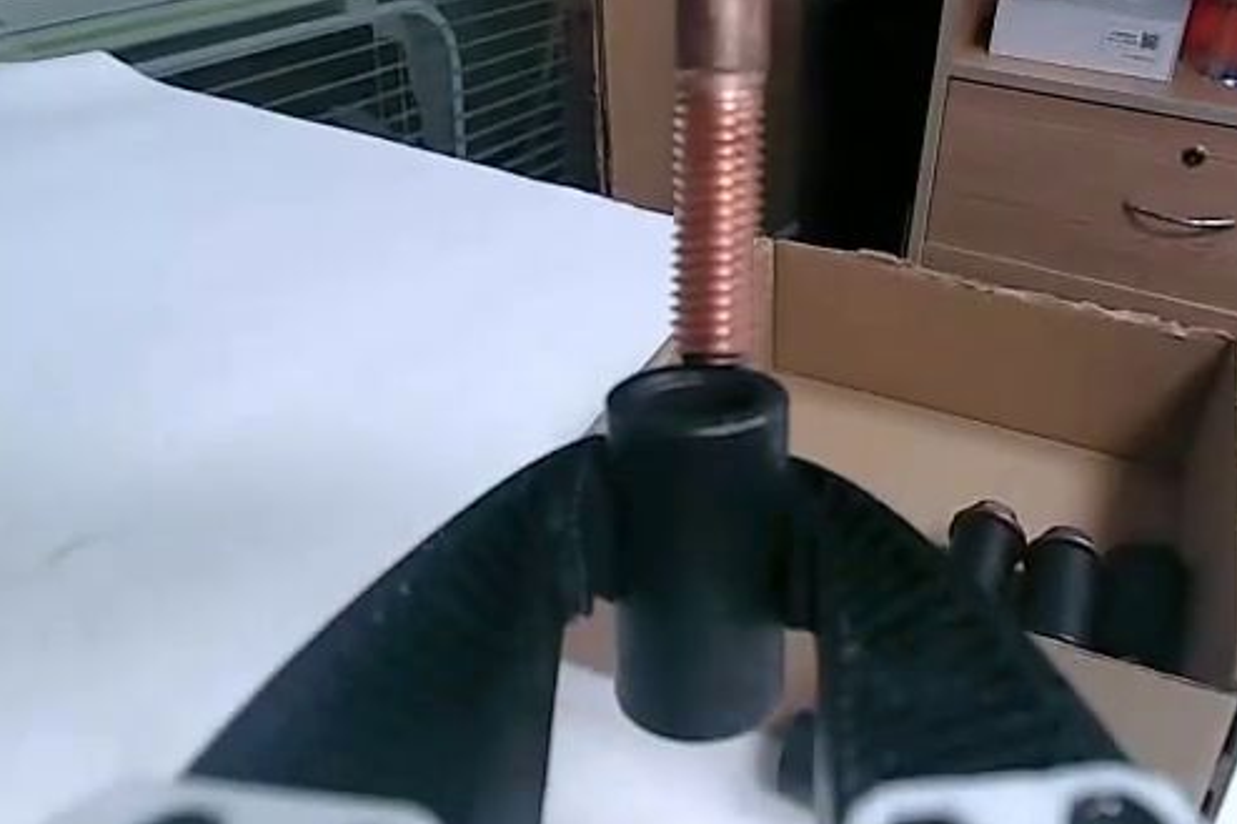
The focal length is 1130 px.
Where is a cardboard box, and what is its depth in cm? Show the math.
Pixel: (1050, 23)
Opposite edges: (996, 9), (1183, 32)
Size in pixels = √((1183 - 996)² + (32 - 9)²) = 188 px
Actual size ≈ 17.8 cm
Distance = focal length × actual size / size in pixels = 1130 × 17.8 / 188 = 107.0 cm
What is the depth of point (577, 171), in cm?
120.4
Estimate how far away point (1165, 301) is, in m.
1.115
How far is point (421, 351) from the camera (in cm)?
40.6
